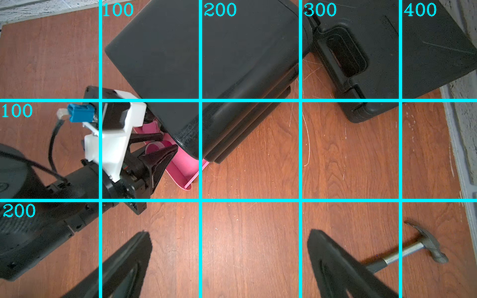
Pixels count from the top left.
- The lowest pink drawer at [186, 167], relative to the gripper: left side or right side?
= left
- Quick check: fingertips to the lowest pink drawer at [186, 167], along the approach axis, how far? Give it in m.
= 0.24
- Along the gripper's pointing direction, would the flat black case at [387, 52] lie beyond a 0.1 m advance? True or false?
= True.
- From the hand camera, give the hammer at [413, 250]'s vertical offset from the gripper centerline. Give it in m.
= 0.18 down
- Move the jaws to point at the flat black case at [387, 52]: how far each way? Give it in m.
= 0.25 to the right, 0.10 up
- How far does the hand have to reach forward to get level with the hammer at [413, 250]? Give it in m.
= 0.12
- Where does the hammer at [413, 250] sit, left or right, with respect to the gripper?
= right
